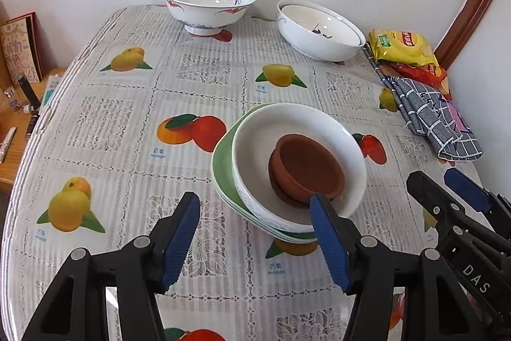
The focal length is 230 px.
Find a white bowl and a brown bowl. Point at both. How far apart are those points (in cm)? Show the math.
White bowl: pixel (349, 174), depth ≈ 20.4 cm
Brown bowl: pixel (305, 166), depth ≈ 20.2 cm
Difference in the image plane ≈ 4.5 cm
Depth difference = 20.4 - 20.2 = 0.2 cm
Distance = sqrt(difference in the image plane^2 + depth difference^2) = sqrt(4.5^2 + 0.2^2) = 4.5 cm
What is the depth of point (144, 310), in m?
0.044
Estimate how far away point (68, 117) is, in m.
0.228
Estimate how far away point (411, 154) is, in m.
0.340
